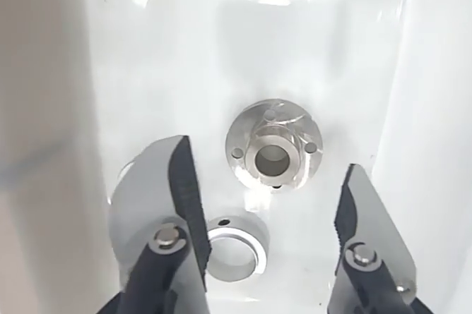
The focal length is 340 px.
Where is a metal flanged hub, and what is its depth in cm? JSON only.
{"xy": [273, 152], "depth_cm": 18.7}
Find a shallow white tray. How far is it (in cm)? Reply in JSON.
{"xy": [461, 8], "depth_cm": 16.7}
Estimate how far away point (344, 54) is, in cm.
18.0
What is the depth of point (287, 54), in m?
0.18
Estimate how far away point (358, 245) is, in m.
0.09
